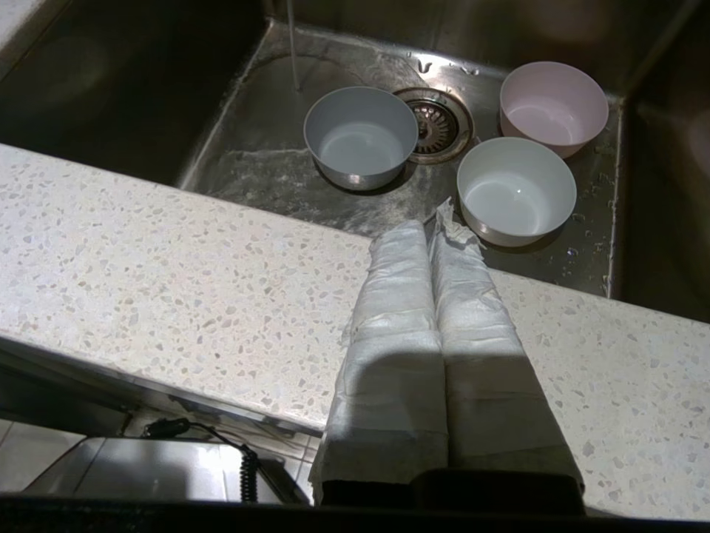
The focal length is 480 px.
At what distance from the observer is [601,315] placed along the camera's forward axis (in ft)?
0.730

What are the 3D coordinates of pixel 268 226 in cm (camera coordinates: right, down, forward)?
(-4.4, -2.0, 24.5)

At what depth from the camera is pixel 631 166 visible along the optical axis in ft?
1.708

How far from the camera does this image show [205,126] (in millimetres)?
548

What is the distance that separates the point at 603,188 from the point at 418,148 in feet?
0.706

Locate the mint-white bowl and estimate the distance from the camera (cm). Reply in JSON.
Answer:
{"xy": [515, 189], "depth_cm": 51.3}

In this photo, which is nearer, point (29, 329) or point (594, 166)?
point (29, 329)

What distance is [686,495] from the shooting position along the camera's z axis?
0.610 ft

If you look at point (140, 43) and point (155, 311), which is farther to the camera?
point (140, 43)

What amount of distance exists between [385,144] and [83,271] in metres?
0.379

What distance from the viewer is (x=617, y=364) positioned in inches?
8.33

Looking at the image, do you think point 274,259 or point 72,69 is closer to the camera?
point 274,259

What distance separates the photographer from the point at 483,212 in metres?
0.501

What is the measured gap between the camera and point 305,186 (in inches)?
20.75

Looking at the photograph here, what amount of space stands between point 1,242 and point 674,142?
52.9 centimetres

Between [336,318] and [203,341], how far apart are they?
0.060m

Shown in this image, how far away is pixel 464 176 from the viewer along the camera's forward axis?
505 mm

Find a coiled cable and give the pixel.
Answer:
(246,467)

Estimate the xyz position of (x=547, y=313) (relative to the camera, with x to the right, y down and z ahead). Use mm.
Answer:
(92, 22, 223)

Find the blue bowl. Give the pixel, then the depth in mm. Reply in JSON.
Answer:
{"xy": [361, 137], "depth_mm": 549}
